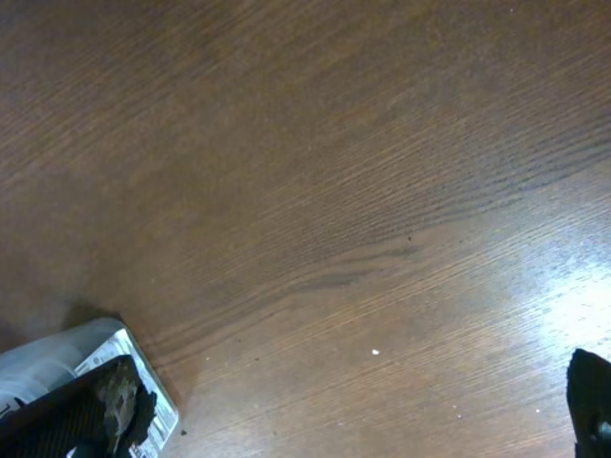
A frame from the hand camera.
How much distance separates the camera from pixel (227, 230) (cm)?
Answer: Close to 29.9 centimeters.
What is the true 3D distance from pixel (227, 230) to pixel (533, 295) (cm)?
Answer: It comes to 22.1 centimeters.
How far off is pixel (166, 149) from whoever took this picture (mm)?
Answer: Roughly 289 millimeters.
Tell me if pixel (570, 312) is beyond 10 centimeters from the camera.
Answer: yep
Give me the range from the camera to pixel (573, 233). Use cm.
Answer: It's about 26.0 centimeters away.
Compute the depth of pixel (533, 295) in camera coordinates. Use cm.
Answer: The depth is 27.6 centimeters.
